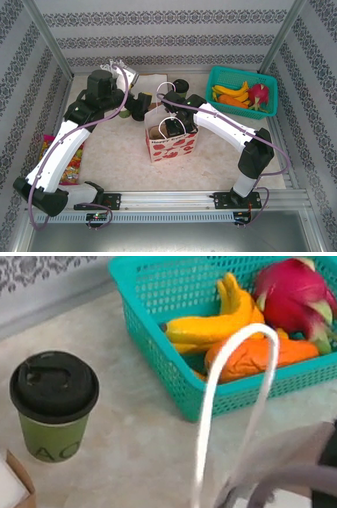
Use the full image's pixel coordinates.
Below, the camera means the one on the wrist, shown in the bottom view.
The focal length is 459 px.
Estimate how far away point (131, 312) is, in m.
0.56
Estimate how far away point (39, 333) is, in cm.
66.5
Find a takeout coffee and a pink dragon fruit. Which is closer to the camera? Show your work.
Takeout coffee: pixel (52, 411), depth ≈ 43.3 cm
Pink dragon fruit: pixel (294, 294), depth ≈ 63.7 cm
Depths: 43.3 < 63.7
Closer to the camera: takeout coffee
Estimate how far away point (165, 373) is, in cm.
58.7
